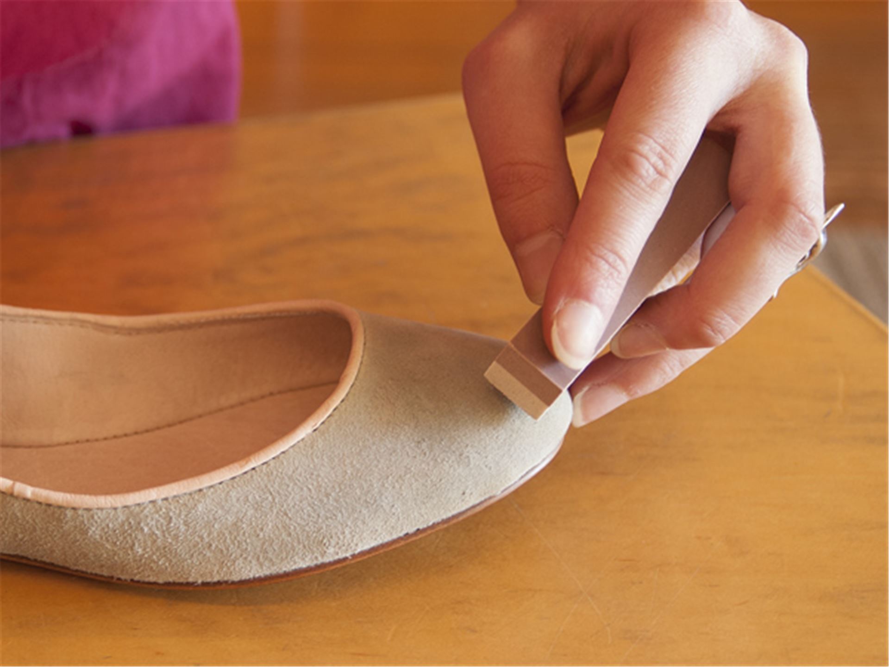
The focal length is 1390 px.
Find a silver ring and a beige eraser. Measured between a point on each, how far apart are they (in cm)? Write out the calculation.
Silver ring: pixel (818, 243), depth ≈ 32.8 cm
Beige eraser: pixel (647, 273), depth ≈ 32.3 cm
Difference across the image ≈ 4.2 cm
Depth difference = 32.8 − 32.3 = 0.5 cm
Straight-line distance = √(difference across the image² + depth difference²) = √(4.2² + 0.5²) = 4.2 cm
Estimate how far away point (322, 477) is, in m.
0.314
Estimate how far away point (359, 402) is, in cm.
32.5
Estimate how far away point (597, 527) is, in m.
0.341
